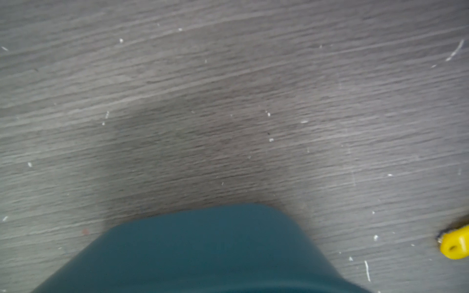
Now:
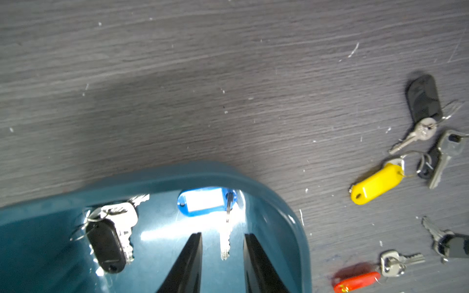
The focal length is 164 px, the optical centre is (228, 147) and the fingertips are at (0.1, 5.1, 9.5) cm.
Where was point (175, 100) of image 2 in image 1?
[209, 126]
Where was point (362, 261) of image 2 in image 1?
out of view
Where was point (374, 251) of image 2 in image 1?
out of view
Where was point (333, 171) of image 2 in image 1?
[415, 213]
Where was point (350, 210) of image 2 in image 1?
[437, 265]
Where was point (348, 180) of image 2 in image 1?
[437, 225]
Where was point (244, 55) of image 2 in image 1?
[297, 66]
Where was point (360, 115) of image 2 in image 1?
[459, 140]
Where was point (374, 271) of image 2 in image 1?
out of view
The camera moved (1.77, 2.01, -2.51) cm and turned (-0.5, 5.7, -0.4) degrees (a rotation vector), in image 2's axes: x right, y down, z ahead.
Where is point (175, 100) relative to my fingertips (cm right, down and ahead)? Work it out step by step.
Same point in image 1: (209, 126)
Lens distortion: small, but non-square pixels can throw off triangulation
Depth by eye ≈ 12.2 cm
Right of the camera ≈ -3.9 cm
Down from the camera ≈ -3.3 cm
Offset = (right, down, depth) − fingertips = (-3.9, -3.3, 12.2) − (0.1, 5.1, 9.5) = (-4.0, -8.4, 2.7) cm
Would the fingertips close on that exact spot? no
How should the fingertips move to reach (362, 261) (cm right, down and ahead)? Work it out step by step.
Same point in image 1: out of view, so can't triangulate
Depth by eye ≈ 16.4 cm
Right of the camera ≈ 13.5 cm
Down from the camera ≈ 10.7 cm
Offset = (right, down, depth) − fingertips = (13.5, 10.7, 16.4) − (0.1, 5.1, 9.5) = (13.4, 5.6, 6.9) cm
Would the fingertips close on that exact spot? no
